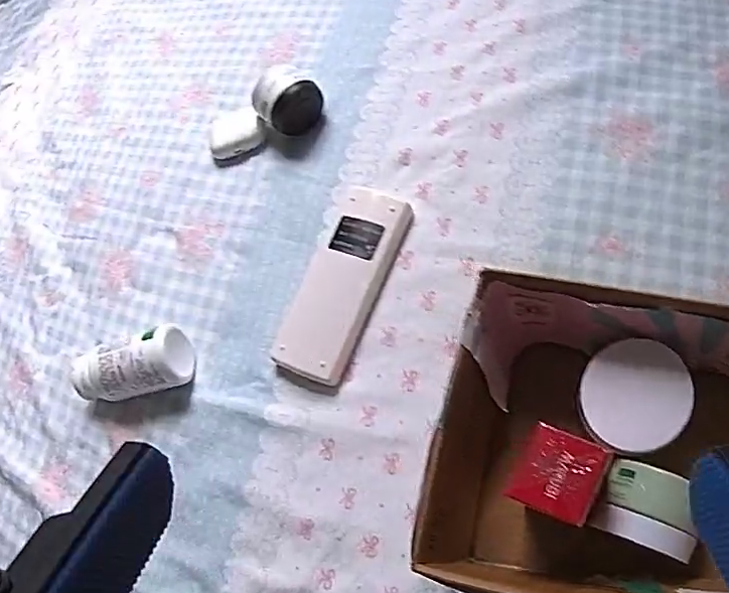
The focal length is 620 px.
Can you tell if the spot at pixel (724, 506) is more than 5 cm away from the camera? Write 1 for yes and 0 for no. 1
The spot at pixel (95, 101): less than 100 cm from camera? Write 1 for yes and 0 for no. 1
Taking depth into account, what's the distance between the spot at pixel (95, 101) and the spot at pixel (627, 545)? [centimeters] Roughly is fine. Approximately 70 cm.
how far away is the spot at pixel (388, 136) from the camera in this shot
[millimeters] Approximately 520 mm.
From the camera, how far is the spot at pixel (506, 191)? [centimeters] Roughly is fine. Approximately 47 cm.
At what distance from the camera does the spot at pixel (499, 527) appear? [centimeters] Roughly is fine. Approximately 38 cm.
